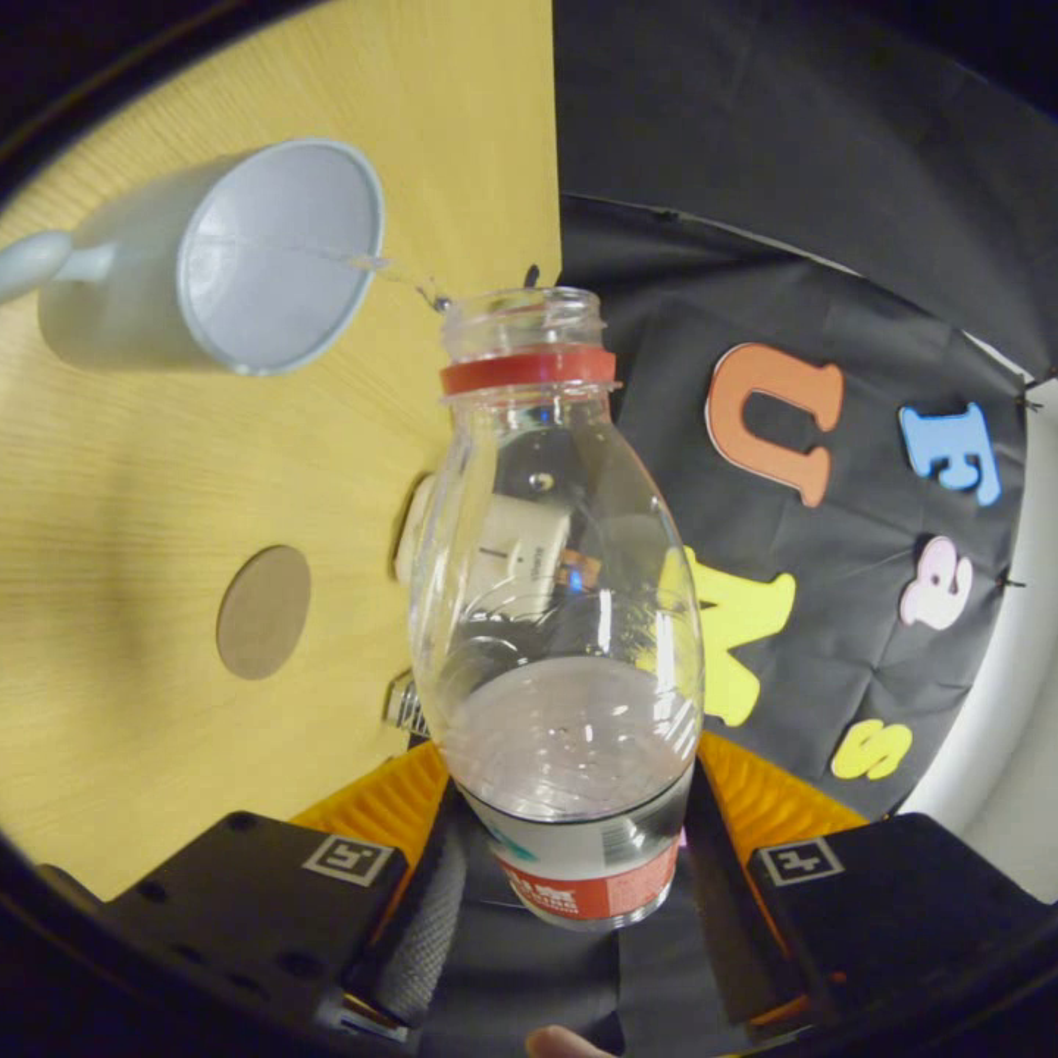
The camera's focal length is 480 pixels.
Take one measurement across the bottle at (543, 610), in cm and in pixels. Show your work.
True span ≈ 5.7 cm
Opposite edges: (409, 623), (696, 597)
Apparent span = √((696 − 409)² + (623 − 597)²) = 288 px
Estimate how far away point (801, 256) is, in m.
0.790
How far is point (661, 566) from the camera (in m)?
0.089
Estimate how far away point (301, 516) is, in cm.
33.1
